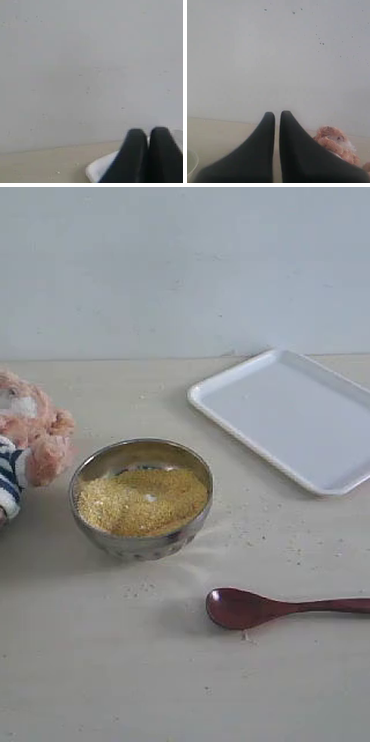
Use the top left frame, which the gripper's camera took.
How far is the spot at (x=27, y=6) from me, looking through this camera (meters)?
about 0.679 meters
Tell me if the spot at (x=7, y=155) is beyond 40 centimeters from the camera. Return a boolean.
true
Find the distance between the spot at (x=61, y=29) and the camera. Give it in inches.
about 26.8 inches
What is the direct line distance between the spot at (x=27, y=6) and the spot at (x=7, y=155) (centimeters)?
about 32.6 centimeters
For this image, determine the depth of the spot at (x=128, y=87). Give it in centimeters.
about 69.7 centimeters
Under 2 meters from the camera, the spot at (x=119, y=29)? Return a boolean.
true
